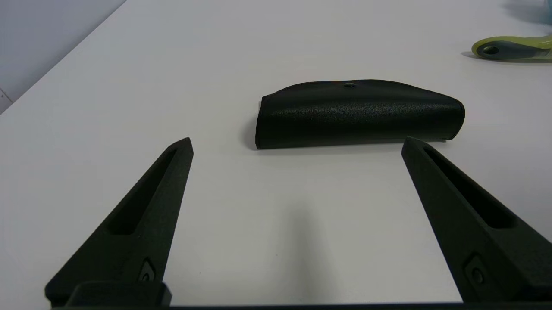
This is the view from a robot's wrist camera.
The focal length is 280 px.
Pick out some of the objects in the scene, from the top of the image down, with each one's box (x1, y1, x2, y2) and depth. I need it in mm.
green gray handle tool: [472, 35, 552, 61], 339 mm
black leather case: [255, 80, 465, 149], 222 mm

